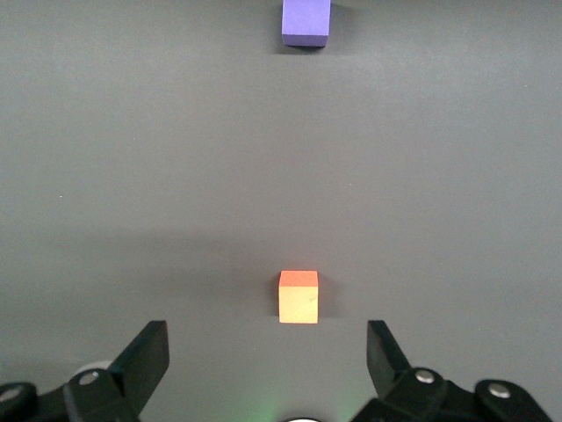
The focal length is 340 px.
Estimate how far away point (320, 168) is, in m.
0.54
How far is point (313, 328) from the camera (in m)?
0.60
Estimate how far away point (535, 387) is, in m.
0.60
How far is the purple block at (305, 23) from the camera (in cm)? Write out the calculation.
Physical size ≈ 6.1 cm
Opposite edges: (282, 23), (328, 23)
Size in the image = 328 − 282 = 46 px
Depth = focal length × physical size / size in the image = 340 × 6.1 / 46 = 45.1 cm
